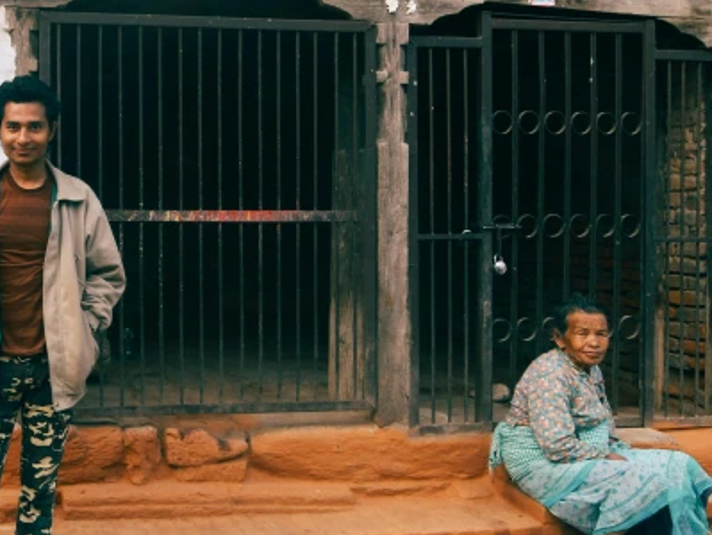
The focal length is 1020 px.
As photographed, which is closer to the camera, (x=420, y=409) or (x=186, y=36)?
(x=420, y=409)

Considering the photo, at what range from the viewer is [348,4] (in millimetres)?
5241

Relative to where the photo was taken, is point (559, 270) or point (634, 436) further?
point (559, 270)

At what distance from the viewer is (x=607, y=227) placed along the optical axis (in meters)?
7.26

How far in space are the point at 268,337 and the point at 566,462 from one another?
5185 mm

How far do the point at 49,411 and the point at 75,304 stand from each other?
43cm

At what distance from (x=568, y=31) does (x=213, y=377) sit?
301 cm

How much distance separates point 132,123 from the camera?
9.49 metres

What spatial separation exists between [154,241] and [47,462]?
6043 millimetres

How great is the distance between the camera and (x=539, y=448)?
4782 millimetres

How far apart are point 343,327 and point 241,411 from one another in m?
0.82

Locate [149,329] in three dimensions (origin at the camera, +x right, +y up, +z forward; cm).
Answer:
(-201, -60, 974)

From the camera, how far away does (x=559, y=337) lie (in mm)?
4815

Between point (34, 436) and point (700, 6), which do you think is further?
point (700, 6)

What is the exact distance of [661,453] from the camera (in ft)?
15.5

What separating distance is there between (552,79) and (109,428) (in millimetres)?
4572

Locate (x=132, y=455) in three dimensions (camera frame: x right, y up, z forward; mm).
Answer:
(-1093, -924, 4917)

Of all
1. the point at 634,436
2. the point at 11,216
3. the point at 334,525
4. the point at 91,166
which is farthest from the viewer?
the point at 91,166

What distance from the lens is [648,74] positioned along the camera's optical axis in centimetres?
580

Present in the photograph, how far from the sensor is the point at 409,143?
211 inches

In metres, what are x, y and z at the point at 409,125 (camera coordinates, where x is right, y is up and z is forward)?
(0.27, 0.74, 5.38)

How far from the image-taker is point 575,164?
26.3ft

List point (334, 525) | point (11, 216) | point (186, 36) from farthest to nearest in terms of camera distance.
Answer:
point (186, 36)
point (334, 525)
point (11, 216)
